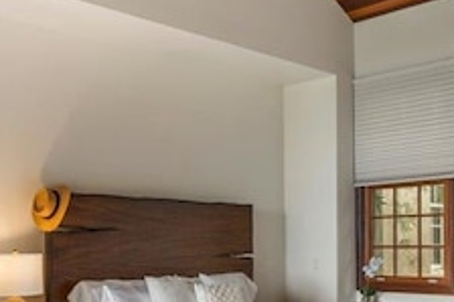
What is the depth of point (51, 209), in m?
4.57
